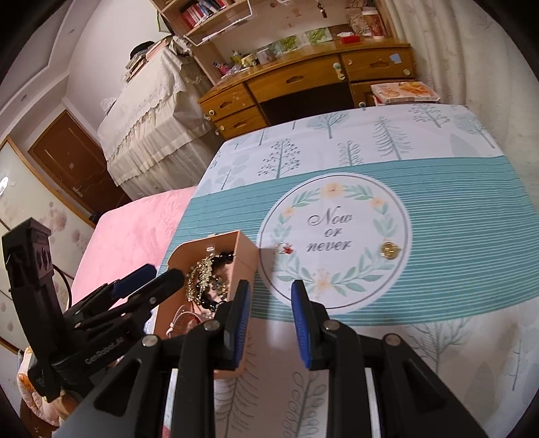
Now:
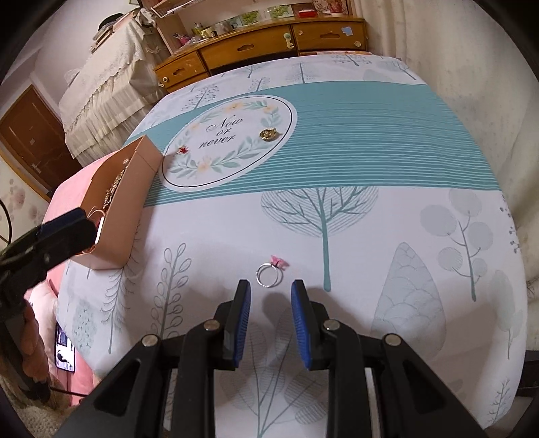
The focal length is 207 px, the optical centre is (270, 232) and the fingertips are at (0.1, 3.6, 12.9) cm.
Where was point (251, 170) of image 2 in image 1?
[378, 298]
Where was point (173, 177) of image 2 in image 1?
[284, 287]
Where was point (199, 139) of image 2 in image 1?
[303, 235]
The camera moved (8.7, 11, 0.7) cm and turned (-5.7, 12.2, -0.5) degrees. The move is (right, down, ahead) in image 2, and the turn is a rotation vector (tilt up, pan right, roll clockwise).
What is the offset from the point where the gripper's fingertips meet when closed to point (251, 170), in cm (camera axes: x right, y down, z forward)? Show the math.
Same point in image 1: (378, 298)
Lens distortion: too large to triangulate
Depth by eye ≈ 19.8 cm
Right of the camera ≈ -1.9 cm
Down from the camera ≈ -6.1 cm
Offset = (right, down, depth) − fingertips = (-1.9, -6.1, 19.8) − (0.1, 3.6, 12.9) = (-2.0, -9.7, 6.9) cm
Is that point where the fingertips would close? no
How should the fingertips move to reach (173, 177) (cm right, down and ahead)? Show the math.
Same point in image 1: (284, 287)
Lens distortion: too large to triangulate
Depth by eye ≈ 23.2 cm
Right of the camera ≈ -12.1 cm
Down from the camera ≈ -6.8 cm
Offset = (right, down, depth) − fingertips = (-12.1, -6.8, 23.2) − (0.1, 3.6, 12.9) = (-12.2, -10.4, 10.3) cm
Is that point where the fingertips would close? no
